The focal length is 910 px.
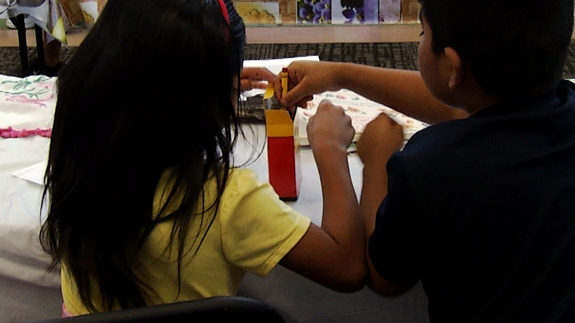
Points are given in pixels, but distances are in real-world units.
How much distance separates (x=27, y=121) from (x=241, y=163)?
394 millimetres

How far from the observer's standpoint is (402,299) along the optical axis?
3.91 feet

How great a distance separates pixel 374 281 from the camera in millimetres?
1104

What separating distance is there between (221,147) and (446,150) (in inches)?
10.3

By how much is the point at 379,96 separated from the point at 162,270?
525 mm

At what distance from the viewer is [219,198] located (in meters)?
1.02

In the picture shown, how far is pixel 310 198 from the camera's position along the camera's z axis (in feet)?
4.15

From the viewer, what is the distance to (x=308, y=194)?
128 centimetres

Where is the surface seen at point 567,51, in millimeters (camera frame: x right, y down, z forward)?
(305, -120, 973)

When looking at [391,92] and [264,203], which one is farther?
[391,92]

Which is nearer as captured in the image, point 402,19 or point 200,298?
point 200,298

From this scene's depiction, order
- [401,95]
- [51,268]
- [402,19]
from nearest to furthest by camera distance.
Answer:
[51,268] < [401,95] < [402,19]

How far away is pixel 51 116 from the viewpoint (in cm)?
155

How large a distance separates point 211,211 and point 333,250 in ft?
0.50

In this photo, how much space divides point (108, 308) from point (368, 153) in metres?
0.40

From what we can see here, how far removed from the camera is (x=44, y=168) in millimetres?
1339

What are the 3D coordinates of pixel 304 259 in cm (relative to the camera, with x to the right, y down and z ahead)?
(2, 11, 105)

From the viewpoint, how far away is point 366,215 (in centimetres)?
112

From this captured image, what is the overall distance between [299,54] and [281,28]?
527mm

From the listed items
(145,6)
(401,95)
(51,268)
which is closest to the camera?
(145,6)

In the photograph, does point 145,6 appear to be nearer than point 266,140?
Yes

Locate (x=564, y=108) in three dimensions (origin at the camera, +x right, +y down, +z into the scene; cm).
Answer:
(29, -6, 95)

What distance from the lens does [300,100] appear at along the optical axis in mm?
1409
